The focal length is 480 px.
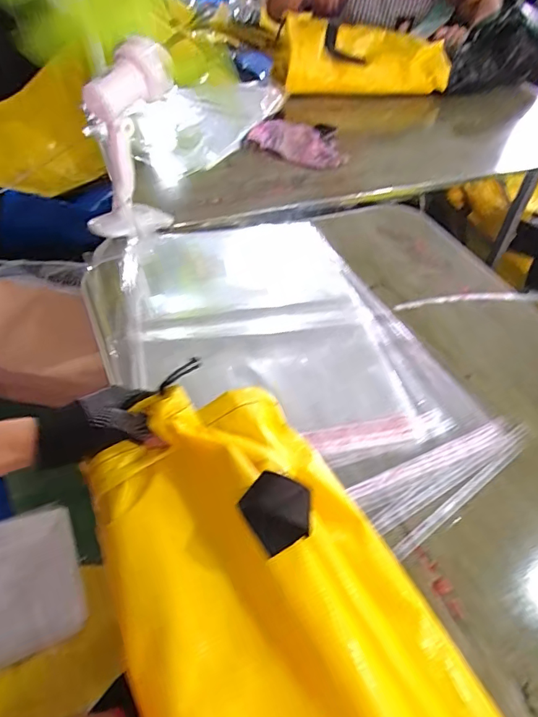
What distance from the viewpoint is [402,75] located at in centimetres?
119.5

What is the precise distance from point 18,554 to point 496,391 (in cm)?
82.4

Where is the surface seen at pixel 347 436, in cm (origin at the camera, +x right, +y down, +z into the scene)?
(8.6, 8.6, 53.5)

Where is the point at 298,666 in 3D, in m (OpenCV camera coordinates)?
(0.020, 0.204, 0.320)

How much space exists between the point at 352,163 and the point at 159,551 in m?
0.856

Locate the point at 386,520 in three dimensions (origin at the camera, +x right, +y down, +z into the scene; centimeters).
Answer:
(11.5, 16.0, 47.6)

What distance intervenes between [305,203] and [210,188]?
0.607ft

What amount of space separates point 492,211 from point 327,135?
0.608 metres

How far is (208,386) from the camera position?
59.1 cm

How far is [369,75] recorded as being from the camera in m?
1.173

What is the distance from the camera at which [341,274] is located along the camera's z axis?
757 millimetres

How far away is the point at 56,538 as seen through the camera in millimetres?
875

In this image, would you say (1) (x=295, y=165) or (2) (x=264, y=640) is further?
(1) (x=295, y=165)

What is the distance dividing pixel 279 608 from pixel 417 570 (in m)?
0.165

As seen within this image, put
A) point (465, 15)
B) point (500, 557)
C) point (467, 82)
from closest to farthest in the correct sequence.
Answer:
point (500, 557) < point (467, 82) < point (465, 15)

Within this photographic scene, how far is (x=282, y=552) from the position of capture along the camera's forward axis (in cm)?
36.2

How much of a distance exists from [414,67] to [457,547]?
118.0 centimetres

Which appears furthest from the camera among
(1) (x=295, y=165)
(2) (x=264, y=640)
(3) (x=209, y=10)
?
(3) (x=209, y=10)

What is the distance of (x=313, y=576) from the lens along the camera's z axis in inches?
14.19

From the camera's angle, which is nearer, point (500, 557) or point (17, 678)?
point (500, 557)

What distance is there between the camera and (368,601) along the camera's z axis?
37.1 centimetres

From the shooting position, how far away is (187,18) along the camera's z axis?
204.2 cm

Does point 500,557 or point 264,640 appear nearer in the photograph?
point 264,640
